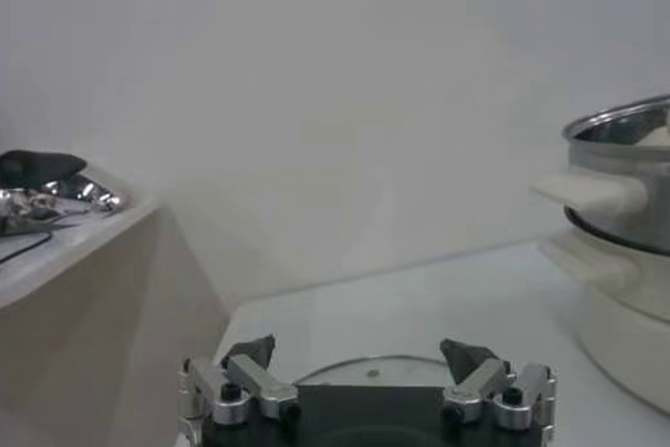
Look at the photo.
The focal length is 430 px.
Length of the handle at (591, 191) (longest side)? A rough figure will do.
8 centimetres

